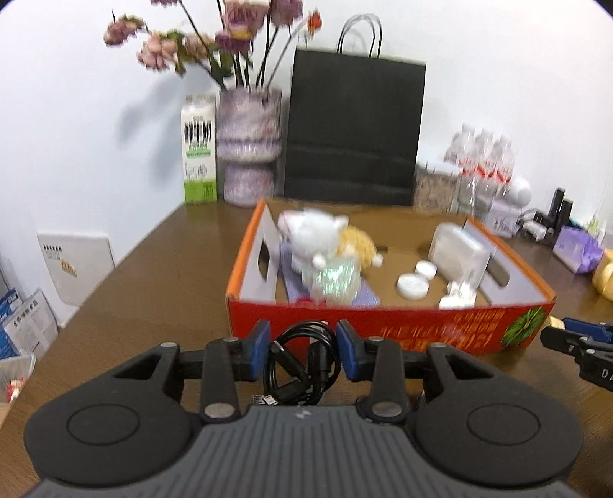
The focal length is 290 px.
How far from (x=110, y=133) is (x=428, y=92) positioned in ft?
2.71

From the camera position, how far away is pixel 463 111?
1.822 ft

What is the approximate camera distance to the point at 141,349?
23.4 centimetres

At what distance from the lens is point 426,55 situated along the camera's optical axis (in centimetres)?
49.9

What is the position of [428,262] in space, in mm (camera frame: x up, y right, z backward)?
(-10, 188, -409)

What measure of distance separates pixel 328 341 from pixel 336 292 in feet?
0.43

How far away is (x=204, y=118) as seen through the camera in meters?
0.51

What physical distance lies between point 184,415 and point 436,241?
15.56 inches

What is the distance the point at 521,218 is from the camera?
626 millimetres

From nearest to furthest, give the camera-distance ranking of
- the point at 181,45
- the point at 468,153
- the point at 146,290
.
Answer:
the point at 146,290 → the point at 181,45 → the point at 468,153

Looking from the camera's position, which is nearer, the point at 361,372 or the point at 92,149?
the point at 361,372

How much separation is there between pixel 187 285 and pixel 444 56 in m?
0.71

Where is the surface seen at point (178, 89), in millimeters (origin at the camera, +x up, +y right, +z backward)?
(403, -306, -559)

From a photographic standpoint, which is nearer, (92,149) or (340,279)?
(340,279)

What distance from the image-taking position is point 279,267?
367 millimetres

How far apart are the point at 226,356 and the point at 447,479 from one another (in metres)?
0.07

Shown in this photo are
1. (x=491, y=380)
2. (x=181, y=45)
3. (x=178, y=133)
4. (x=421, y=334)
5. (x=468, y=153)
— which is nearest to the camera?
(x=491, y=380)

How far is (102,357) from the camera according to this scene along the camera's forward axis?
0.705ft

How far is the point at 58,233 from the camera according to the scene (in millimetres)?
750

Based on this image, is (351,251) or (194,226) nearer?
(351,251)

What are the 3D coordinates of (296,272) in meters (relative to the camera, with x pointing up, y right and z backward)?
(-0.020, -0.010, -0.352)

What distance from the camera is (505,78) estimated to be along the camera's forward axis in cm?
49.1

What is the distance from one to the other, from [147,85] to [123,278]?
53.2 centimetres
